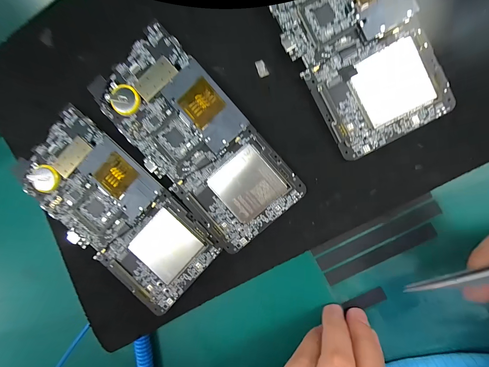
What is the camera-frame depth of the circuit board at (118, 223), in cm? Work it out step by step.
Edges: (38, 144), (191, 284)
True span parallel to the image plane ≈ 15.1 cm
Apparent span = √((191 - 38)² + (284 - 144)²) = 207 px
Focal length ≈ 230 px
Distance from the camera = focal length × true span / apparent span = 230 × 15.1 / 207 = 16.8 cm
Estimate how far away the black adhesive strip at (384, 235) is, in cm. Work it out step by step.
Edges: (318, 265), (439, 206)
True span parallel to the image plane ≈ 9.7 cm
Apparent span = √((439 - 318)² + (265 - 206)²) = 135 px
Distance from the camera = focal length × true span / apparent span = 230 × 9.7 / 135 = 16.5 cm
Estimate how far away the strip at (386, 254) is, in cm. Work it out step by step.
Edges: (326, 279), (434, 228)
True span parallel to the image plane ≈ 8.5 cm
Apparent span = √((434 - 326)² + (279 - 228)²) = 119 px
Distance from the camera = focal length × true span / apparent span = 230 × 8.5 / 119 = 16.4 cm
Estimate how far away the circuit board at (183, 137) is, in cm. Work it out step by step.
Edges: (125, 59), (268, 225)
True span parallel to the image plane ≈ 15.2 cm
Apparent span = √((268 - 125)² + (225 - 59)²) = 219 px
Distance from the camera = focal length × true span / apparent span = 230 × 15.2 / 219 = 16.0 cm
